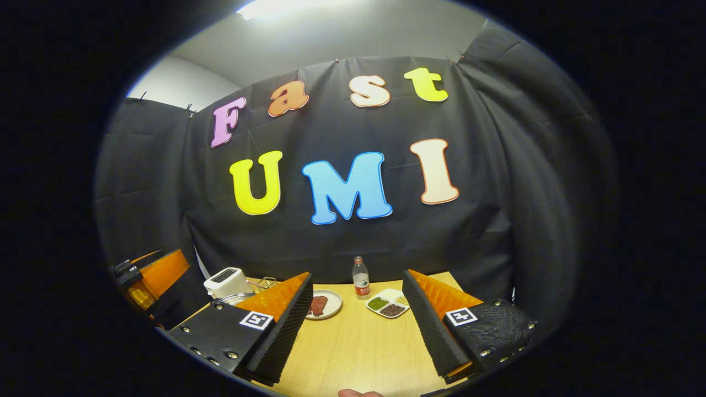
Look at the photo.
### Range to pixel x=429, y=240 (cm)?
Approximately 68.8 cm.

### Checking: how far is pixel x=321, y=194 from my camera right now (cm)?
Approximately 73.7 cm.

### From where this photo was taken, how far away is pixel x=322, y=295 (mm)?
Approximately 652 mm.

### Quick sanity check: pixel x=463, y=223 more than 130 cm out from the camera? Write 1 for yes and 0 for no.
0

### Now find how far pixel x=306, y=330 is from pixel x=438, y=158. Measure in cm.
Approximately 90.6 cm.

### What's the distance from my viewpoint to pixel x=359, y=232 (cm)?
Approximately 73.3 cm.

